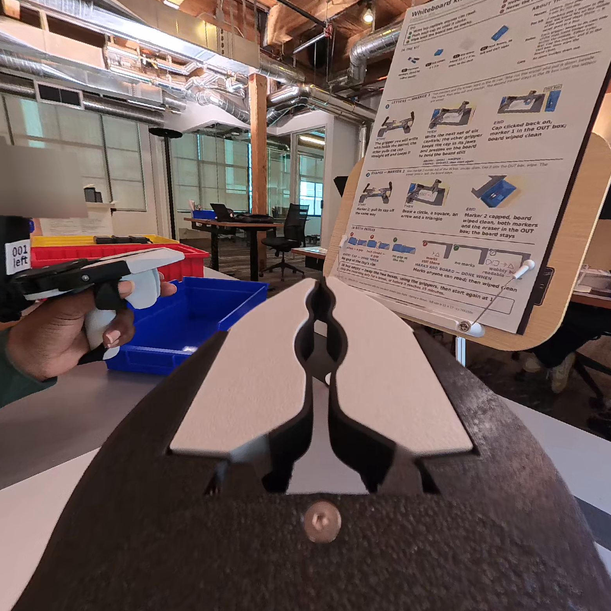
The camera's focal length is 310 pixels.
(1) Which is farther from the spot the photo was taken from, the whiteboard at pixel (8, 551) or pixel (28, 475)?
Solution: Pixel (28, 475)
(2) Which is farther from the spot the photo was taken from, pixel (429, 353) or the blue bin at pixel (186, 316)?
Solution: The blue bin at pixel (186, 316)
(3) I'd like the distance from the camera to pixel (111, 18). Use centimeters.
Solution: Approximately 297.7 cm
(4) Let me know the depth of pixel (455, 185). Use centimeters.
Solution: Approximately 38.3 cm
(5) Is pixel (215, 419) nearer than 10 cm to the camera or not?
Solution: Yep
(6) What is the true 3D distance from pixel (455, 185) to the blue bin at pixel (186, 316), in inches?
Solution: Approximately 25.2 in
